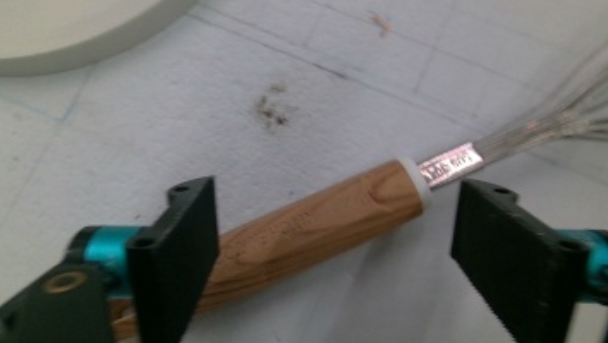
<question>From this vantage point, how far off is the wooden handle near (x=315, y=228)?</question>
<answer>~121 mm</answer>
<question>Camera-to-pixel (x=81, y=246) range?</question>
<answer>~75 mm</answer>
<question>Which is farther from the spot the photo was taken from, pixel (x=136, y=247) or pixel (x=414, y=184)?</question>
<answer>pixel (x=414, y=184)</answer>
<question>What distance is pixel (x=134, y=208) from the camera at?</question>
<answer>~140 mm</answer>
<question>Guess how far pixel (x=589, y=216) is from the lens.</question>
<answer>~134 mm</answer>
<question>what depth is pixel (x=64, y=240) at</question>
<answer>~139 mm</answer>
<question>In this picture, how far from the camera is pixel (x=574, y=18)?</question>
<answer>~151 mm</answer>
